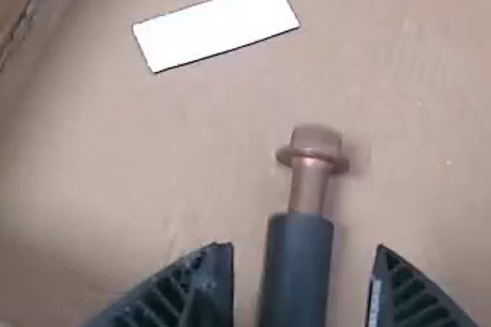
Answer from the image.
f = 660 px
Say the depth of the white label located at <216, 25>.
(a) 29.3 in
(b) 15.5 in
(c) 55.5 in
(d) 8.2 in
d
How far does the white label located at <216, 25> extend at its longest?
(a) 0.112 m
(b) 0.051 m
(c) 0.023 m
b
